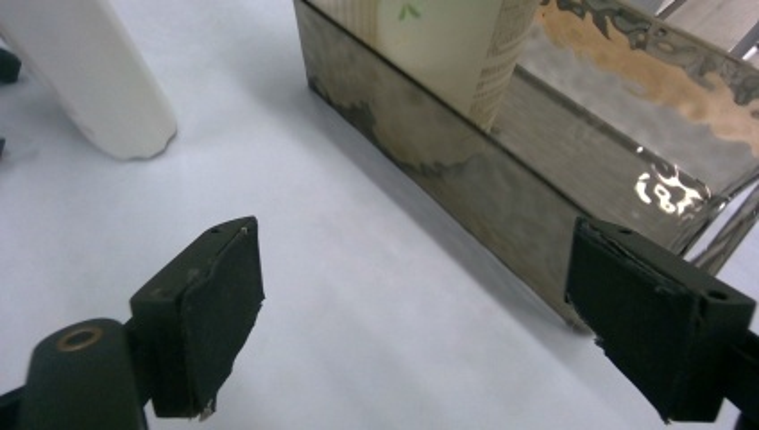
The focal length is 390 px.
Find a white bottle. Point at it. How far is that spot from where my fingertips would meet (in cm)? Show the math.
Where the fingertips would meet: pixel (409, 237), depth ≈ 11.2 cm
White bottle: pixel (67, 36), depth ≈ 18.9 cm
Forward = object depth − fingertip depth = 18.9 − 11.2 = 7.7 cm
Right of the fingertips ≈ -16.1 cm
Down from the fingertips ≈ -9.3 cm
Distance = √(forward² + right² + down²) = √(7.7² + (-16.1)² + (-9.3)²) = 20.1 cm
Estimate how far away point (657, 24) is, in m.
0.23
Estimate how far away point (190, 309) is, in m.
0.07
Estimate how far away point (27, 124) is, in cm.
27.4
